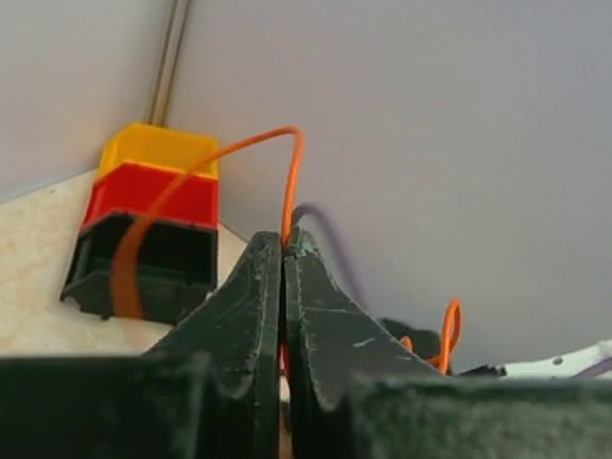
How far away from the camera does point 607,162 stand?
2.414ft

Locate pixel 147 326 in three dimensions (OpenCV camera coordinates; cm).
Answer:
(-19.8, 11.9, 81.3)

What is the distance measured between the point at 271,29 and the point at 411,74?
8.90 inches

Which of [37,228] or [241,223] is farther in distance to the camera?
[241,223]

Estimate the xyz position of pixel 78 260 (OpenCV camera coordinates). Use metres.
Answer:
(-0.284, 0.038, 0.808)

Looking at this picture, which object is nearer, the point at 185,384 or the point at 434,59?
the point at 185,384

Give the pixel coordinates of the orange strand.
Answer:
[240, 148]

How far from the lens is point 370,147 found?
90.2cm

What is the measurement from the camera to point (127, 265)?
87.9cm

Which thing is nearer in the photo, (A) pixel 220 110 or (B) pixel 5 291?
(B) pixel 5 291

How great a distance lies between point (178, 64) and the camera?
1045 millimetres

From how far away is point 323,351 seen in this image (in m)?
0.082

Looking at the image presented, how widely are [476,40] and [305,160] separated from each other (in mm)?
316

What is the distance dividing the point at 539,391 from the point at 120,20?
3.215 feet

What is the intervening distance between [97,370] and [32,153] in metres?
0.978

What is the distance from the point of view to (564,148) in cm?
75.7

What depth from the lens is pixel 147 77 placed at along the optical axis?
3.410 ft

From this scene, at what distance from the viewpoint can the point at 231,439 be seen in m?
0.049
